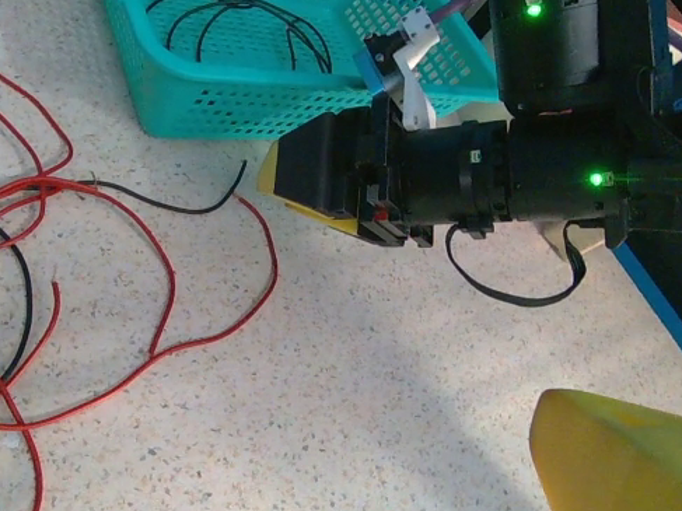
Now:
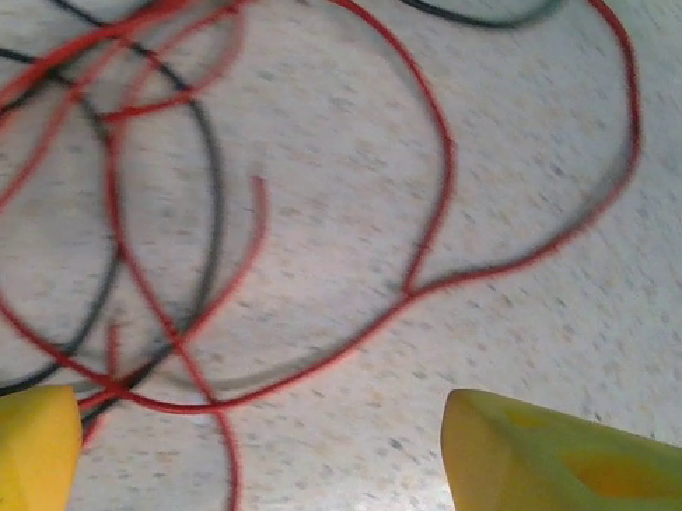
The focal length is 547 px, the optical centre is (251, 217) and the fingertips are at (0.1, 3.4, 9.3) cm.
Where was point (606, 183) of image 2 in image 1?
[264, 292]
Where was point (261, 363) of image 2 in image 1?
[57, 403]
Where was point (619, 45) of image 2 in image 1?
[260, 223]
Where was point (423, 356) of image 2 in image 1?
[166, 393]
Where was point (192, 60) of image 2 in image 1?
[14, 225]
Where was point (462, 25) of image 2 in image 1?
[174, 212]
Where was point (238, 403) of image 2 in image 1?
[42, 425]
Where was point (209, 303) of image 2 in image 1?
[21, 365]
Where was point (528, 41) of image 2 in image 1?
[211, 220]
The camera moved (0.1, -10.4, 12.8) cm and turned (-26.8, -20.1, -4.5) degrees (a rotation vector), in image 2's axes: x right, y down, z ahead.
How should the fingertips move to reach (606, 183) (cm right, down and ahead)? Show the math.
In image 1: (264, 292)
Lens distortion: small
With the camera's turn undone = (264, 292) rotated by (26.8, 20.1, 4.5) degrees = (480, 31)
Parallax in y = 31 − 183 = -152 px
Pixels from centre = 31 − 217 = -186 px
Depth = (focal length × move down − pixels from centre × move ahead) ÷ parallax = (547 × (-10.4) − (-186) × 12.8) ÷ (-152) = (-5688.8 − (-2380.8)) ÷ (-152) = -3308 ÷ (-152) = 21.8 cm
Right of the camera ≈ 14.3 cm
Down from the camera ≈ -1.4 cm
Offset = (right, down, depth) − fingertips = (14.3, -1.4, 21.8) − (0.1, 3.4, 9.3) = (14.2, -4.8, 12.5) cm
Between the fingers? no
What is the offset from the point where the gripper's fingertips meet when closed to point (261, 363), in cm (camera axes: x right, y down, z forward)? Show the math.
In image 1: (57, 403)
Lens distortion: small
With the camera's turn undone = (57, 403) rotated by (26.8, 20.1, 4.5) degrees = (260, 128)
Parallax in y = 128 − 363 = -235 px
Pixels from centre = 128 − 217 = -89 px
Depth = (focal length × move down − pixels from centre × move ahead) ÷ parallax = (547 × (-10.4) − (-89) × 12.8) ÷ (-235) = (-5688.8 − (-1139.2)) ÷ (-235) = -4549.6 ÷ (-235) = 19.4 cm
Right of the camera = (x − centre x) × depth ÷ focal length = (261 − 251) × 19.4 ÷ 547 = 0.4 cm
Down from the camera = (y − centre y) × depth ÷ focal length = (363 − 217) × 19.4 ÷ 547 = 5.2 cm
Offset = (right, down, depth) − fingertips = (0.4, 5.2, 19.4) − (0.1, 3.4, 9.3) = (0.3, 1.8, 10.1) cm
Between the fingers? no
